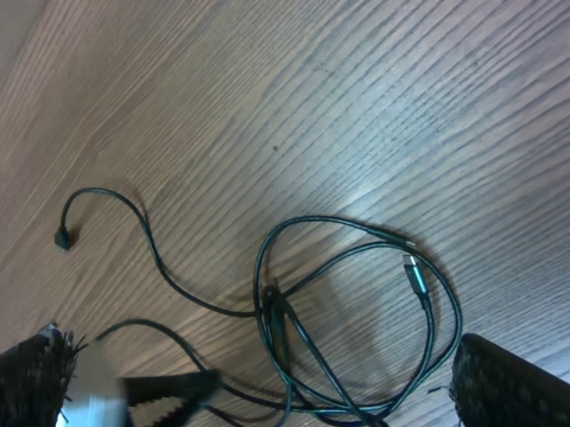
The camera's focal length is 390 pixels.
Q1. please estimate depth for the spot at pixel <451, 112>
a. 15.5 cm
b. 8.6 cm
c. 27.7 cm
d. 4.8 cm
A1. c

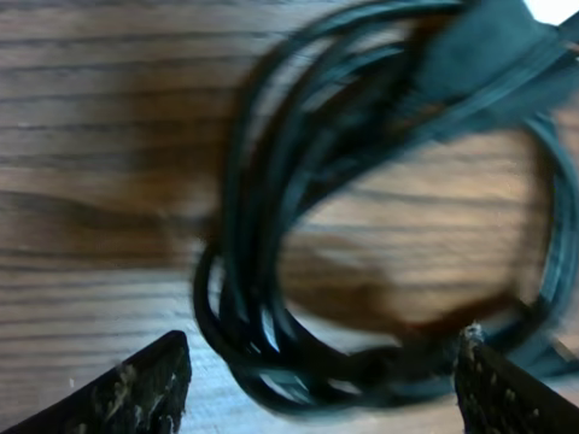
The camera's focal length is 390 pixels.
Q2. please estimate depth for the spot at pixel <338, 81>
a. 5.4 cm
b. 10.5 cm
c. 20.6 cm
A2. b

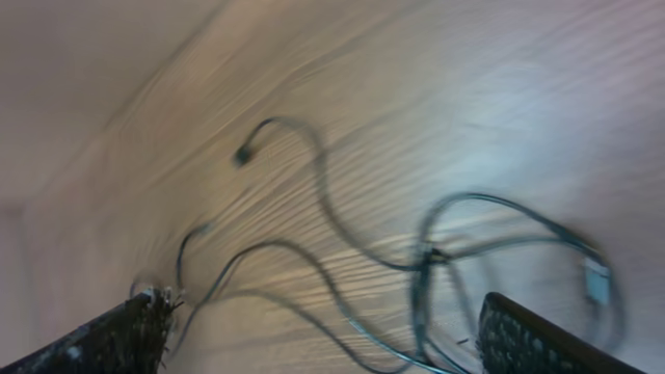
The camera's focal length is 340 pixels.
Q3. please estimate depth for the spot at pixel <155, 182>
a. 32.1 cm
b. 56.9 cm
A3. b

